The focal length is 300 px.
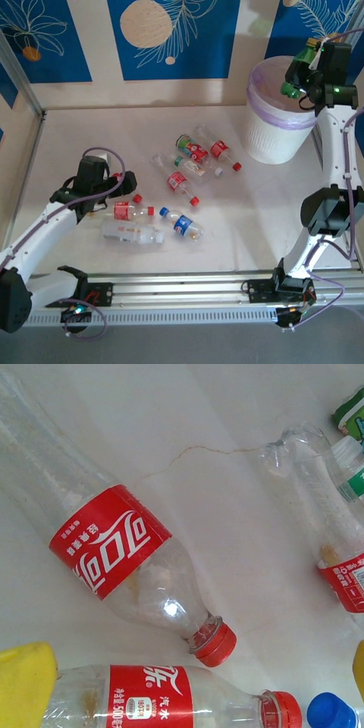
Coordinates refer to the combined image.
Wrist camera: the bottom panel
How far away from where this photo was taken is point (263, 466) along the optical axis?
0.283m

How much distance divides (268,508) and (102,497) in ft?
0.532

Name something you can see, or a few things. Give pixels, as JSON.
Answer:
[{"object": "clear red-labelled plastic bottle", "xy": [107, 546]}]

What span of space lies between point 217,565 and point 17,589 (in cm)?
14.6

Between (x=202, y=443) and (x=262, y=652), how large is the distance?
18.9 cm

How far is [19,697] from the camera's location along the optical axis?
81 mm

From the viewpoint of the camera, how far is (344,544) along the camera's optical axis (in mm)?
228

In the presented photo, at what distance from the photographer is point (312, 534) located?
258mm

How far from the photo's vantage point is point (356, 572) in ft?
0.741

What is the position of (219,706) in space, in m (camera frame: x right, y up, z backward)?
(0.022, -0.096, -0.176)

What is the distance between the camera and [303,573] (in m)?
0.269

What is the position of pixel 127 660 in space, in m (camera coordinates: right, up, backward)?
(-0.038, -0.081, -0.213)

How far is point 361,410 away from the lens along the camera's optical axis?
279 millimetres

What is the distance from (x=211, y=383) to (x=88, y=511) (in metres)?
0.200

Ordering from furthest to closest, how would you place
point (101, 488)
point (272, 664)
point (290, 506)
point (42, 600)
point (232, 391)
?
point (232, 391)
point (290, 506)
point (272, 664)
point (42, 600)
point (101, 488)

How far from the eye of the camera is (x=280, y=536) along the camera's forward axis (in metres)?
0.271

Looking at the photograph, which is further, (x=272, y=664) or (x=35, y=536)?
(x=272, y=664)

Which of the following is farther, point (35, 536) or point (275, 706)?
point (35, 536)
